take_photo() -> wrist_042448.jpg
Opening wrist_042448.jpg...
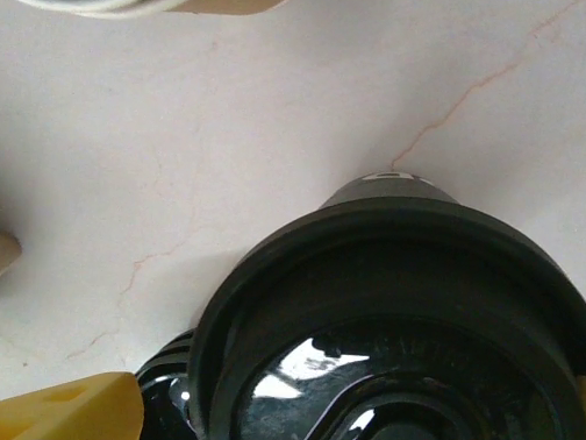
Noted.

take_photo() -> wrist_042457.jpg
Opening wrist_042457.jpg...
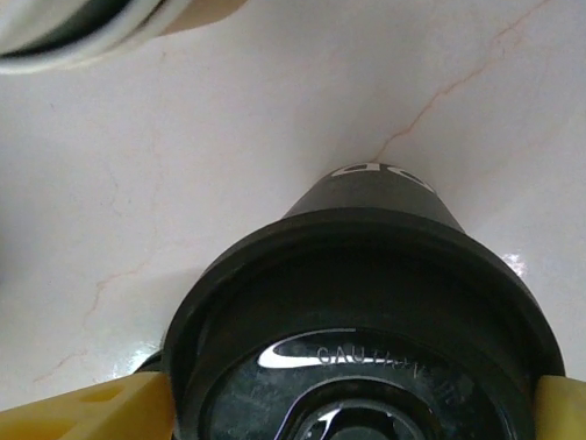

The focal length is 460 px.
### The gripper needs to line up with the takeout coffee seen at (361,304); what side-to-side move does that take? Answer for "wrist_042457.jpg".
1 millimeter right, approximately.

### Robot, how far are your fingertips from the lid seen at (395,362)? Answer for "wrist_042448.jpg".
approx 17 millimeters

